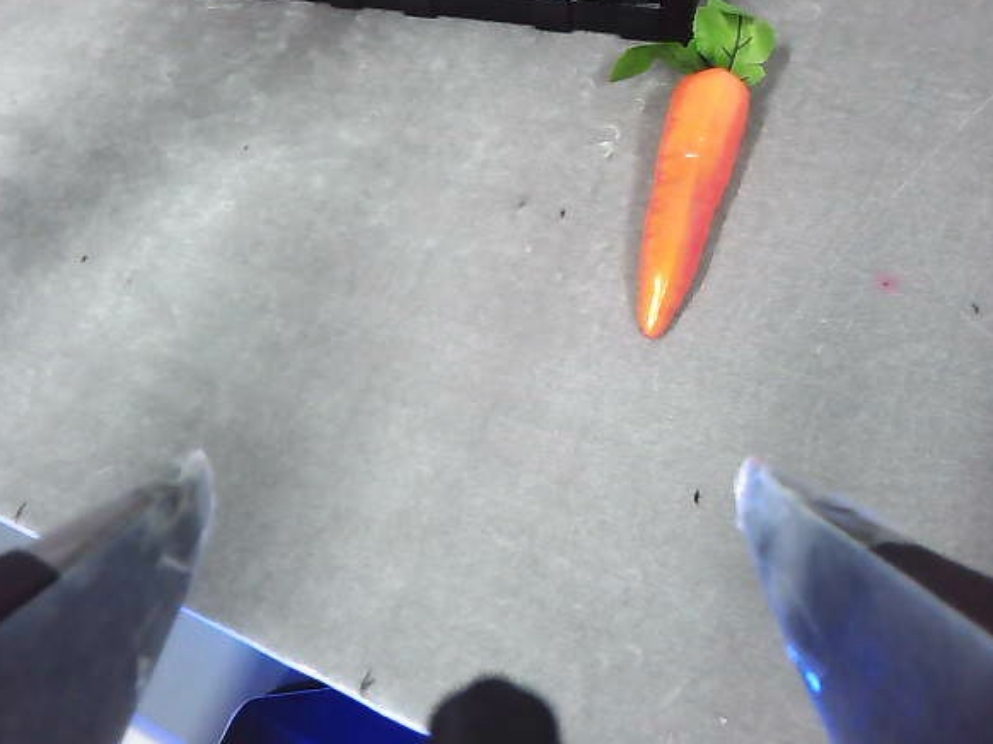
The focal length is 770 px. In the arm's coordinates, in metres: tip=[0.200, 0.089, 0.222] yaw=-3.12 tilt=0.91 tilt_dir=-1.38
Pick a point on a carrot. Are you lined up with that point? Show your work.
Carrot: pixel (693, 188)
Where the gripper would land if lowered straight down: (582, 652)
Error right in the image ≈ 0.067 m
Error up in the image ≈ 0.199 m
Image right, in the arm's axes = (cos(yaw), sin(yaw)) = (cos(-3.12), sin(-3.12)) = (-1.000, -0.022)
Image up, in the arm's axes = (-sin(yaw), cos(yaw)) = (0.022, -1.000)
Move = error right × image right + error up × image up = 0.067 × (-1.000, -0.022) + 0.199 × (0.022, -1.000) = (-0.063, -0.200) m
New position = tip + move = (0.200, 0.089) + (-0.063, -0.200) = (0.137, -0.111) m
Length of the move = √((-0.063)² + (-0.200)²) = 0.210 m
Lined up (within 0.02 m)? 0.210 ≥ 0.02, so no
